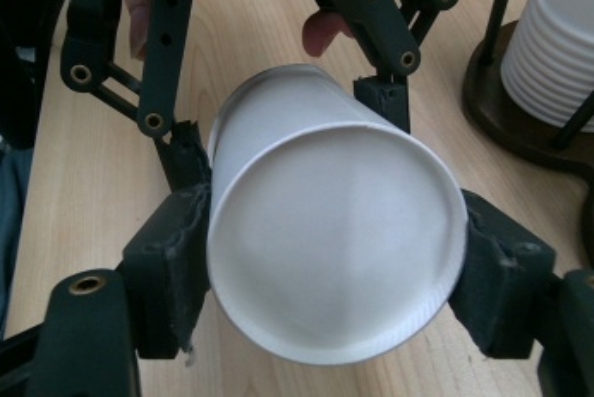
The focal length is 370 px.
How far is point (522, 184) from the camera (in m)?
0.19
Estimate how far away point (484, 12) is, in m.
0.25
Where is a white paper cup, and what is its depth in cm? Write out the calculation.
Pixel: (337, 241)
Edges: (241, 330), (390, 126)
Apparent size = √((390 − 241)² + (330 − 126)²) = 253 px
Real size ≈ 5.0 cm
Distance from the camera = focal length × real size / apparent size = 370 × 5.0 / 253 = 7.3 cm
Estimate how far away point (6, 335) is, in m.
0.20
